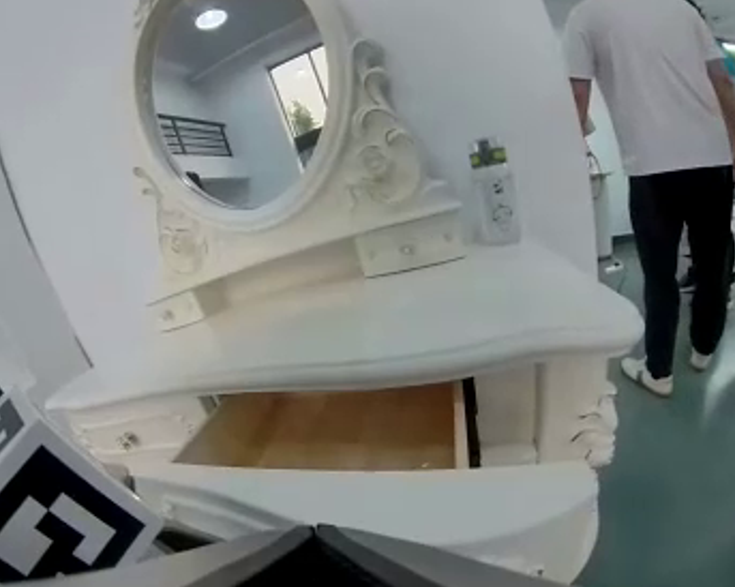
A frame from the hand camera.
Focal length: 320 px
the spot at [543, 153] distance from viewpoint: 58.3 centimetres.
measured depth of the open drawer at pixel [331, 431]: 39.1 centimetres.
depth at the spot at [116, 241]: 79.4 centimetres.
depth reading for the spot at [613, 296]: 27.7 centimetres.
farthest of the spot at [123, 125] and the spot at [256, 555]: The spot at [123, 125].
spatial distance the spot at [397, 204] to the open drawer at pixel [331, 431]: 43.2 centimetres.
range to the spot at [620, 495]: 67.0 centimetres.
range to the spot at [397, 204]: 62.5 centimetres.
